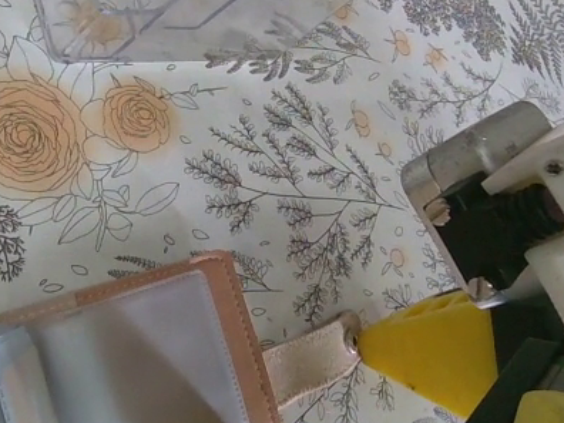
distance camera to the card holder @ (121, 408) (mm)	162
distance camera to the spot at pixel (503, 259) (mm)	128
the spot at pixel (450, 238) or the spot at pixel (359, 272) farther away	spot at pixel (359, 272)
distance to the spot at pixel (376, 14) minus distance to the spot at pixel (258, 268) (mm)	94
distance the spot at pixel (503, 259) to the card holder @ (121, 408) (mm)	114
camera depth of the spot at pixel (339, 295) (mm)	239
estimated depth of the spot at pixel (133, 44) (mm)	193
